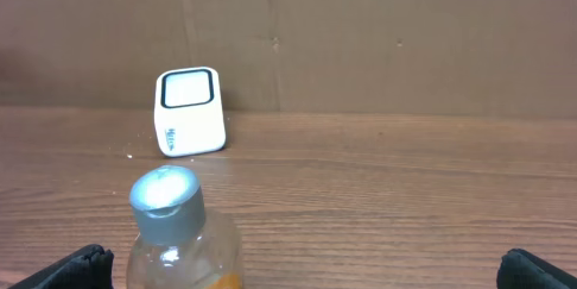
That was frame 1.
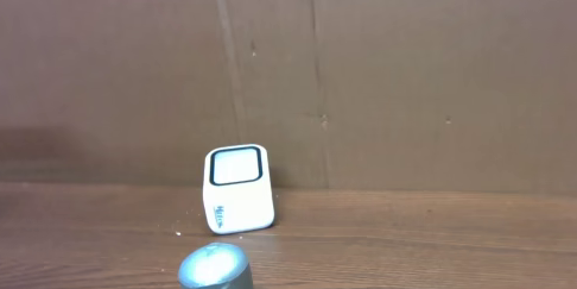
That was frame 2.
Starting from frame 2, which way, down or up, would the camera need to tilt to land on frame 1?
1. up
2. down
2. down
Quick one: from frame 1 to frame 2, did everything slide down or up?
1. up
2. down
2. down
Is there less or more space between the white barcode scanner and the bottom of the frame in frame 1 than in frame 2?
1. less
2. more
2. more
